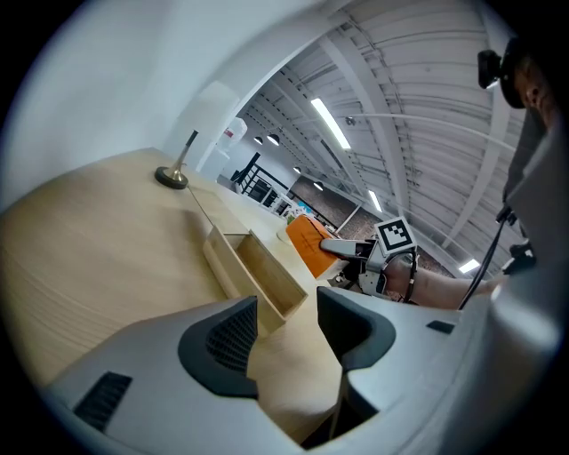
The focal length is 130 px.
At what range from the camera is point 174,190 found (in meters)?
0.38

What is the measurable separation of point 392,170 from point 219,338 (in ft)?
10.90

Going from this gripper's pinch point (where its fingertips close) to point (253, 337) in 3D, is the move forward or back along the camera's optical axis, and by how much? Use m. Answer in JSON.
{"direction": "back", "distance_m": 0.028}

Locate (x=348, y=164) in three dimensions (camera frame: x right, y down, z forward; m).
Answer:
(1.890, -1.837, 3.607)

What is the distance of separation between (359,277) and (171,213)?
1.576 feet

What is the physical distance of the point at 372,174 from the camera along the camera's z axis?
327.1cm

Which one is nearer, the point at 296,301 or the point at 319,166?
the point at 296,301

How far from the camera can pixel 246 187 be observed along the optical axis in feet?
10.95

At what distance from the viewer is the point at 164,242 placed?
0.22 metres

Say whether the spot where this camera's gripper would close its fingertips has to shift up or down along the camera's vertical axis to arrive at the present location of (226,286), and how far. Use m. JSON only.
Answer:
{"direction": "down", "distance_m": 0.063}

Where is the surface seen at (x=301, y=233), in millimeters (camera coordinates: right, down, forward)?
(39, 18, 327)

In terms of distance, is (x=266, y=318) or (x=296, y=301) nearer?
(x=266, y=318)

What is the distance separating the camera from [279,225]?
34.75 inches

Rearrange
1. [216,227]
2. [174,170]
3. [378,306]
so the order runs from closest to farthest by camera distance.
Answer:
[378,306]
[216,227]
[174,170]

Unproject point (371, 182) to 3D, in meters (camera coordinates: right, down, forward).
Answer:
(2.654, -1.350, 3.663)

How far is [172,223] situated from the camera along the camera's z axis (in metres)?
0.27

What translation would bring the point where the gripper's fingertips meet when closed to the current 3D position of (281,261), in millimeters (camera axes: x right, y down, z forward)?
(-26, 86, 398)

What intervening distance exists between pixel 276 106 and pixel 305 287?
16.513 ft

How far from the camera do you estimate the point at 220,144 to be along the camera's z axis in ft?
4.51

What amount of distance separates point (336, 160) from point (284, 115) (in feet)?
7.58

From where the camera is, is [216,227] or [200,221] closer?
[216,227]

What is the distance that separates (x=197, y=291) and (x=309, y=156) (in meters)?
5.16

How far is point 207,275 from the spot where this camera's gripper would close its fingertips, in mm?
215

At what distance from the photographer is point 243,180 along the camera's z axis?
3988 millimetres

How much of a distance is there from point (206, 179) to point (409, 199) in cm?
445.2

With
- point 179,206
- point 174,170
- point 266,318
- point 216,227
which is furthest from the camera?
point 174,170

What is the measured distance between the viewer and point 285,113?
11.671 feet
